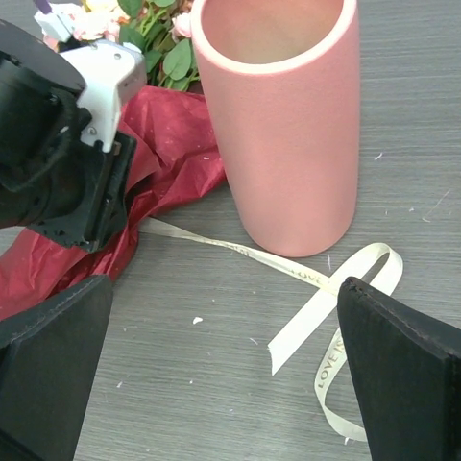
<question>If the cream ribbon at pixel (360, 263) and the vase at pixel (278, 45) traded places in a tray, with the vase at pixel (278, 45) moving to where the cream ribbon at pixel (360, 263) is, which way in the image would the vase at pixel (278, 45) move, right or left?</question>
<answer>right</answer>
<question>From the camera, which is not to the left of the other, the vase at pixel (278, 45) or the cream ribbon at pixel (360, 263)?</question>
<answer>the cream ribbon</answer>
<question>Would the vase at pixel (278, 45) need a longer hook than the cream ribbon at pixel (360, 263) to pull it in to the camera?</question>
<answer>no</answer>
